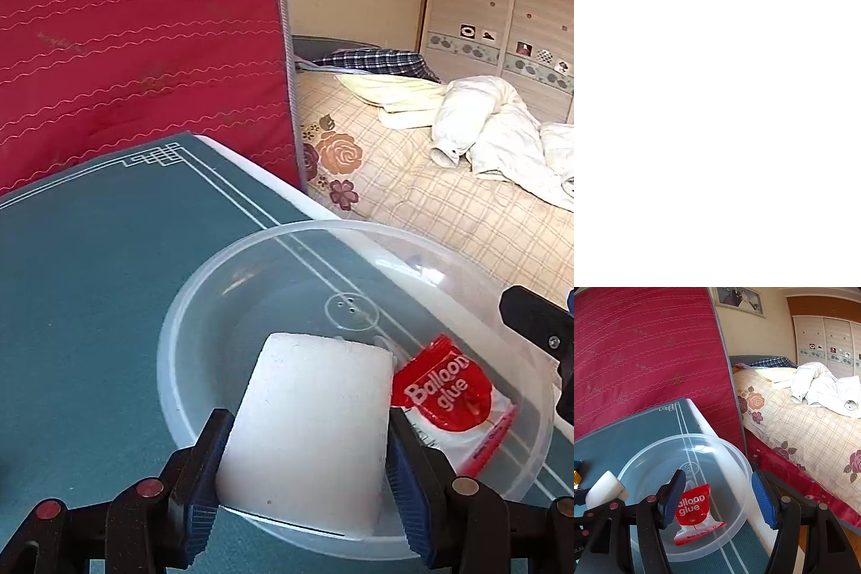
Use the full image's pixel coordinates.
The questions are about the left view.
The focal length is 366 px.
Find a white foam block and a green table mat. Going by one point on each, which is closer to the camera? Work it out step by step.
White foam block: at (308, 427), depth ≈ 9.9 cm
Green table mat: at (42, 292), depth ≈ 23.3 cm
Comparison: 9.9 < 23.3
Closer: white foam block
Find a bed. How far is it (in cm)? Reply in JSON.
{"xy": [484, 215], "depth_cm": 79.2}
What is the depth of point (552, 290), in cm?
74.2
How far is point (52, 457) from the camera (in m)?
0.153
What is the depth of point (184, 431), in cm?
14.5
